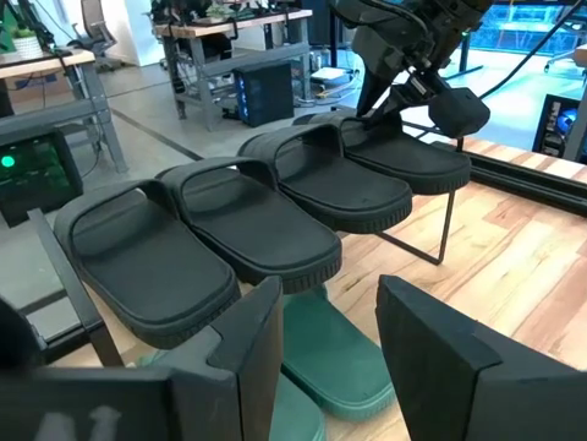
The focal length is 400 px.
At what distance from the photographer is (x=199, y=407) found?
0.041 m

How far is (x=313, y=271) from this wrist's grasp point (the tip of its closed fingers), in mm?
163

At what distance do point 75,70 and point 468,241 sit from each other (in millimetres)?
2923

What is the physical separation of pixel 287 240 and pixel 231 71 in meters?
3.413

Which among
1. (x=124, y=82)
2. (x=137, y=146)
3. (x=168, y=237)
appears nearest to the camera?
(x=168, y=237)

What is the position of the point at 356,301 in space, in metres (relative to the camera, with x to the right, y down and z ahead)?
(0.078, 0.100, 0.488)

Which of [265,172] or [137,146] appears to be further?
[137,146]

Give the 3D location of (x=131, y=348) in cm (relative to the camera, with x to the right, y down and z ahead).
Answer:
(-10.1, 7.9, 24.5)

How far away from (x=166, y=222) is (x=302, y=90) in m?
3.674

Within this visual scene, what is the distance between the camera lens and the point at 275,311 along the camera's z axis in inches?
3.41

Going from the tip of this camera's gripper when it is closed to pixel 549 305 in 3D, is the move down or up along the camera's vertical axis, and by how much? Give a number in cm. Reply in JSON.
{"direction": "down", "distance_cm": 8.0}

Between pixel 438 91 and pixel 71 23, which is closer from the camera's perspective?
pixel 438 91

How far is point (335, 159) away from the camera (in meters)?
0.422

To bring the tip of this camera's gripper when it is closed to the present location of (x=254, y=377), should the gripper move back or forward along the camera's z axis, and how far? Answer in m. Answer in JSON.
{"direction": "back", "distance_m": 0.042}

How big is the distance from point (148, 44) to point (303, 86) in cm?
321.1

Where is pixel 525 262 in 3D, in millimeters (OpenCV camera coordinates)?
(312, 57, 528)

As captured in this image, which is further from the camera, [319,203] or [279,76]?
[279,76]

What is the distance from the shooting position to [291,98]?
3590 mm

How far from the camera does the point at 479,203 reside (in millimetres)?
662

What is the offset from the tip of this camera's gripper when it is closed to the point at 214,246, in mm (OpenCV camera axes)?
(-72, 0, 199)

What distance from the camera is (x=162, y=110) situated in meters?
4.190

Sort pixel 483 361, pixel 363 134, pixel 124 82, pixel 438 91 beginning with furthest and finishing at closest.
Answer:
pixel 124 82
pixel 363 134
pixel 438 91
pixel 483 361

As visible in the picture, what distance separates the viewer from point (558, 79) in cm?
388.2

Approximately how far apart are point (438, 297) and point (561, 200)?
312 mm

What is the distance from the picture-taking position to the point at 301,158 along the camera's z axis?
0.428 meters

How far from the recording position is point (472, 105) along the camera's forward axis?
0.354 m

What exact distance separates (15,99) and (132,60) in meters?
3.495
